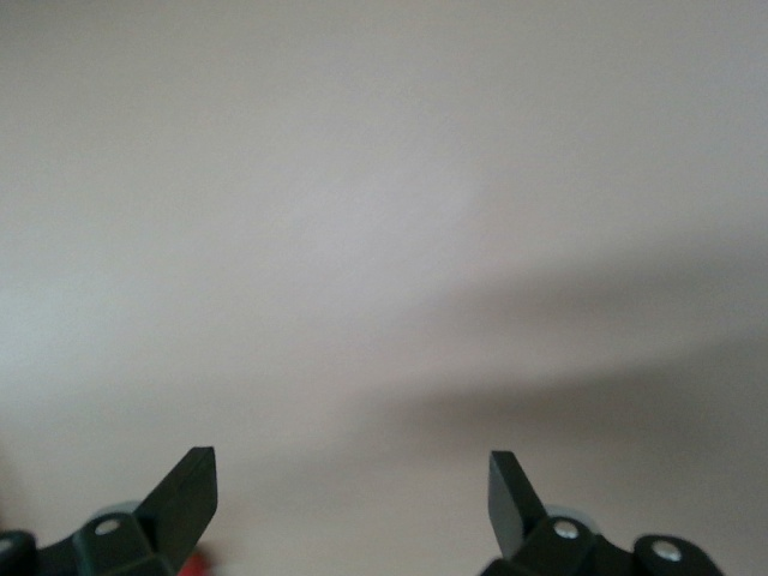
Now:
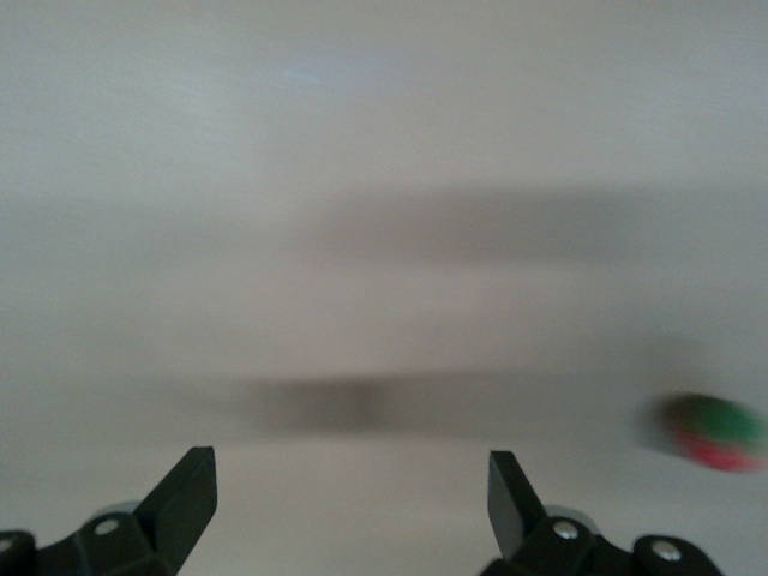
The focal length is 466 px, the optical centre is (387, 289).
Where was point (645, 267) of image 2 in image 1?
out of view
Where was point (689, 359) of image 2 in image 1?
out of view
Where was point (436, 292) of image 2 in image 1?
out of view
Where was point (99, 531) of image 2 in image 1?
on the gripper
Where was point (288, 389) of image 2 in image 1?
out of view
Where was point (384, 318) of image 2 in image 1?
out of view
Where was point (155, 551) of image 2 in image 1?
on the gripper
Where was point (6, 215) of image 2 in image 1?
[746, 99]
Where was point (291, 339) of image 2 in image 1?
out of view
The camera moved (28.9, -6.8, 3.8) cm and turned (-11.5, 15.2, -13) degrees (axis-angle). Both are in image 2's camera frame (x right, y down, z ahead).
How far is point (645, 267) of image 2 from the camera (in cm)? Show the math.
Same point in image 1: out of view, so can't triangulate
Depth by eye ≈ 19.8 cm
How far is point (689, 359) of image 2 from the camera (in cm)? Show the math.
Same point in image 1: out of view, so can't triangulate
Depth by eye ≈ 21.0 cm
